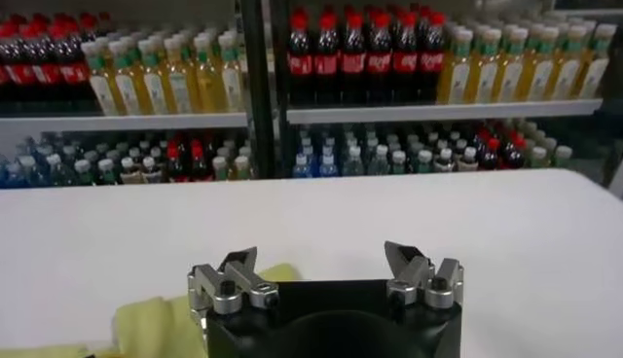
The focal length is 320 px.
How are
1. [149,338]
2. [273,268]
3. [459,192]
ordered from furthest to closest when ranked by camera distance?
[459,192] → [273,268] → [149,338]

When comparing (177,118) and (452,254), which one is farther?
(177,118)

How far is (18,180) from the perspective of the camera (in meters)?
1.015

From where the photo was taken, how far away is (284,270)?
1.013ft

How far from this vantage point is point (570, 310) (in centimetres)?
26.7

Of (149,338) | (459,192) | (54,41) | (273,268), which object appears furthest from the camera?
(54,41)

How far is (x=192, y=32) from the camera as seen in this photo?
94.6cm

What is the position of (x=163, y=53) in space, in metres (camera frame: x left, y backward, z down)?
(0.416, -0.877, -0.352)

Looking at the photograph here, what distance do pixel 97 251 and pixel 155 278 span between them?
0.086m

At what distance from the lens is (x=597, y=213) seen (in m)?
0.376

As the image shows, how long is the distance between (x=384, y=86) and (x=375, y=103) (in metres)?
0.053

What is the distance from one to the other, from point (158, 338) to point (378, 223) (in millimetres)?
241

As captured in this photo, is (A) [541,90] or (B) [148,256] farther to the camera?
(A) [541,90]

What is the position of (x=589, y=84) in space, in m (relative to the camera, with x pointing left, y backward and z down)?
(-0.765, -0.893, -0.275)

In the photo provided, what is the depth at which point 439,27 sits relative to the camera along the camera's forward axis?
32.86 inches

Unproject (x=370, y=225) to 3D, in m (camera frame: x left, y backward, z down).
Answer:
(-0.063, -0.366, 0.048)

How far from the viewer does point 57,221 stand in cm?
38.3

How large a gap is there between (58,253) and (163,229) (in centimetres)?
10.3

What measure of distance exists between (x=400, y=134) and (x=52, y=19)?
122.7cm

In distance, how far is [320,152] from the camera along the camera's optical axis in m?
1.087

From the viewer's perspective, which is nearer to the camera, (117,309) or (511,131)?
(117,309)

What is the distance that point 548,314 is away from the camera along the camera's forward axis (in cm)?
26.5

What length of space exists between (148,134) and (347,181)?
980mm
